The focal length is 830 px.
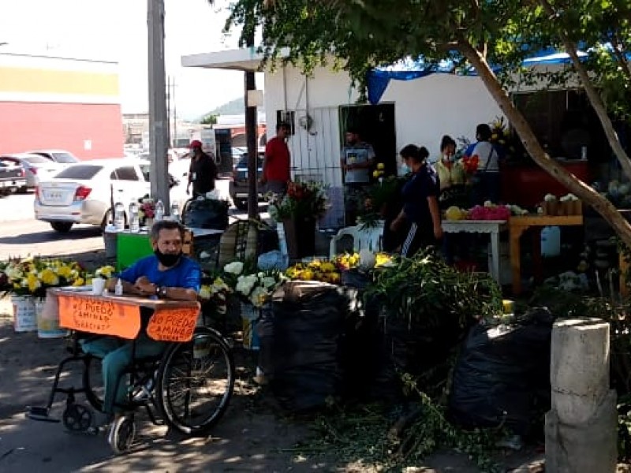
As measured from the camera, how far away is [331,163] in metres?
15.1

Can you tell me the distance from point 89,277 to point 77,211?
8.98 m

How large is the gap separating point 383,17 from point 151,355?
2570 mm

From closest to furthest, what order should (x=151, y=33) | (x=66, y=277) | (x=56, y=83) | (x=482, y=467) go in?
(x=482, y=467) → (x=66, y=277) → (x=151, y=33) → (x=56, y=83)

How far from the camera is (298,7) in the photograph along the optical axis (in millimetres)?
7312

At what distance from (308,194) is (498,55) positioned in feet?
12.2

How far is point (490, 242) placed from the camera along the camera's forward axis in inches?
343

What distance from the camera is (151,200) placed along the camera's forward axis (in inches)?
383

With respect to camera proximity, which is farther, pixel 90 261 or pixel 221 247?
pixel 90 261

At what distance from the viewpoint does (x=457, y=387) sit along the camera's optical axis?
4781mm

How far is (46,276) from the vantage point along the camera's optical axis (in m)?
7.50

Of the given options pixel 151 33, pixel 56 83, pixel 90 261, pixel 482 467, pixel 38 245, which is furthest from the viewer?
pixel 56 83

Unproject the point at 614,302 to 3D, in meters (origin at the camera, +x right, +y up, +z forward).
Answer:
(1.80, -0.40, 5.04)

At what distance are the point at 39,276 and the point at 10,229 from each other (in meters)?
11.6

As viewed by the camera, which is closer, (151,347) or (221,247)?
(151,347)

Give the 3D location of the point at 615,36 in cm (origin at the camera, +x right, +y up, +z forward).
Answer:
(198, 132, 548)

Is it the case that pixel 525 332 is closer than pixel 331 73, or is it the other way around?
pixel 525 332

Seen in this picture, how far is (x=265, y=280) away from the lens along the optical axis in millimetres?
6598

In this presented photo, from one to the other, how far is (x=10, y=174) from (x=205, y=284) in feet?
79.8

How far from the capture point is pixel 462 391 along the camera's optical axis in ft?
15.6

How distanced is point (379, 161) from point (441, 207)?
5248 millimetres

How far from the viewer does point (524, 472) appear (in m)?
4.25

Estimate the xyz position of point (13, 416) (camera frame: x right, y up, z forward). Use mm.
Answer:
(-2074, -1239, 5727)
